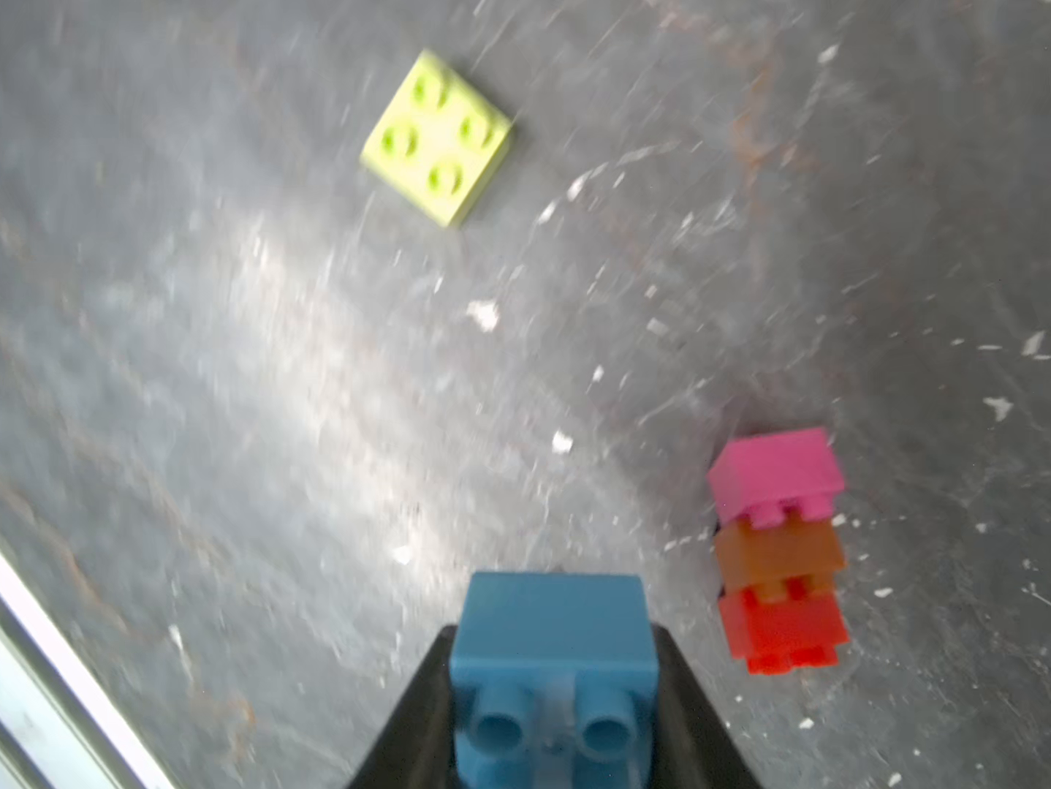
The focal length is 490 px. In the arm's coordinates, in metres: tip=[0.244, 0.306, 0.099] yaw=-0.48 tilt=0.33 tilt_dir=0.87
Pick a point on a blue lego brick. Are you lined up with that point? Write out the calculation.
Blue lego brick: pixel (555, 666)
Spot straight below the gripper: (564, 648)
Offset right in the picture ≈ -0.003 m
Offset up in the picture ≈ 0.011 m, ignoring height (the point only appears below the landing spot because of the viewpoint)
Picture right, in the arm's axes = (cos(yaw), sin(yaw)) = (cos(-0.48), sin(-0.48)) = (0.887, -0.462)
Picture up, in the arm's axes = (-sin(yaw), cos(yaw)) = (0.462, 0.887)
Move = offset right × picture right + offset up × picture up = -0.003 × (0.887, -0.462) + 0.011 × (0.462, 0.887) = (0.002, 0.011) m
Target = tip + move = (0.244, 0.306) + (0.002, 0.011) = (0.246, 0.317) m
Length of the move = √(0.002² + 0.011²) = 0.011 m
Lined up (within 0.02 m)? 0.011 < 0.02, so yes
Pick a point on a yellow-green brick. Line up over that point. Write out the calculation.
Yellow-green brick: pixel (438, 142)
Spot straight below the gripper: (564, 648)
Offset right in the picture ≈ -0.033 m
Offset up in the picture ≈ 0.105 m
Picture right, in the arm's axes = (cos(yaw), sin(yaw)) = (cos(-0.48), sin(-0.48)) = (0.887, -0.462)
Picture up, in the arm's axes = (-sin(yaw), cos(yaw)) = (0.462, 0.887)
Move = offset right × picture right + offset up × picture up = -0.033 × (0.887, -0.462) + 0.105 × (0.462, 0.887) = (0.019, 0.108) m
Target = tip + move = (0.244, 0.306) + (0.019, 0.108) = (0.263, 0.414) m
Length of the move = √(0.019² + 0.108²) = 0.110 m
Lined up before the move (within 0.02 m)? 0.110 ≥ 0.02, so no
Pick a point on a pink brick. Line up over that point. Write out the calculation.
Pink brick: pixel (779, 471)
Spot straight below the gripper: (564, 648)
Offset right in the picture ≈ 0.072 m
Offset up in the picture ≈ 0.011 m
Picture right, in the arm's axes = (cos(yaw), sin(yaw)) = (cos(-0.48), sin(-0.48)) = (0.887, -0.462)
Picture up, in the arm's axes = (-sin(yaw), cos(yaw)) = (0.462, 0.887)
Move = offset right × picture right + offset up × picture up = 0.072 × (0.887, -0.462) + 0.011 × (0.462, 0.887) = (0.069, -0.024) m
Target = tip + move = (0.244, 0.306) + (0.069, -0.024) = (0.313, 0.282) m
Length of the move = √(0.069² + (-0.024)²) = 0.073 m
Lined up before the move (within 0.02 m)? 0.073 ≥ 0.02, so no
